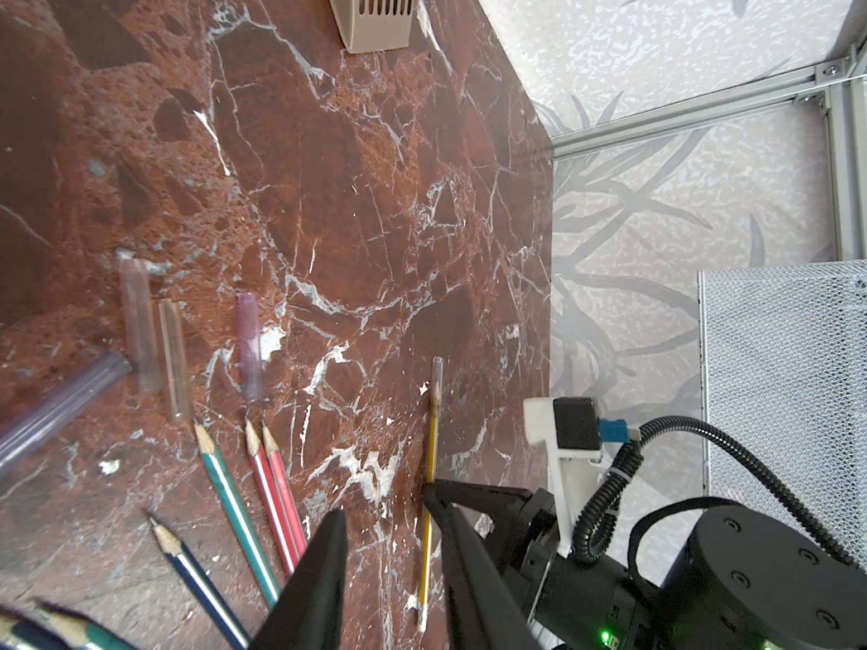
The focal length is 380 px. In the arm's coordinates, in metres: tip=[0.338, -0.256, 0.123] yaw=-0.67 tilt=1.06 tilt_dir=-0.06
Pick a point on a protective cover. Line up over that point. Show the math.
Protective cover: pixel (45, 415)
Spot straight below the gripper: (178, 452)
Error right in the picture ≈ -0.044 m
Error up in the picture ≈ 0.022 m
Picture right, in the arm's axes = (cos(yaw), sin(yaw)) = (cos(-0.67), sin(-0.67)) = (0.784, -0.621)
Picture up, in the arm's axes = (-sin(yaw), cos(yaw)) = (0.621, 0.784)
Move = error right × picture right + error up × picture up = -0.044 × (0.784, -0.621) + 0.022 × (0.621, 0.784) = (-0.021, 0.045) m
New position = tip + move = (0.338, -0.256) + (-0.021, 0.045) = (0.317, -0.211) m
Distance to move = √((-0.021)² + 0.045²) = 0.050 m
Already lined up (within 0.02 m)? 0.050 ≥ 0.02, so no
